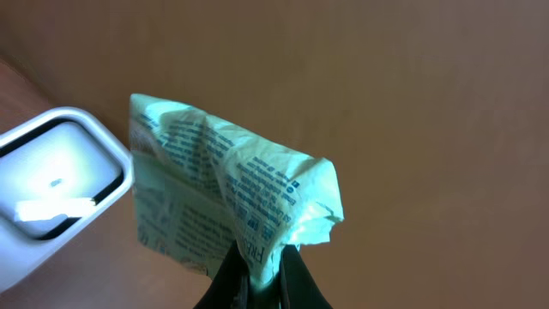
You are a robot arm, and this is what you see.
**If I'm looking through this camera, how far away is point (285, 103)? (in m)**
I'd estimate 0.219 m.

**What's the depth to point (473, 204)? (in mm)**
It's about 212 mm away.

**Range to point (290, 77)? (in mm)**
Depth: 205 mm.

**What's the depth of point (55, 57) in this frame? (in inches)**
10.9 in from the camera.

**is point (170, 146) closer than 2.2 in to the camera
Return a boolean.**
False

